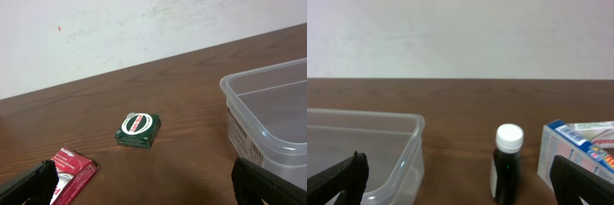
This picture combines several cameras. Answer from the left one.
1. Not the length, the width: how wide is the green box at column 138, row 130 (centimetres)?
I'd say 6.6 cm.
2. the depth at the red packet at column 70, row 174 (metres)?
Somewhere near 0.261 m.
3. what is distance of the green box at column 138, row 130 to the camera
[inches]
Its depth is about 12.4 in.
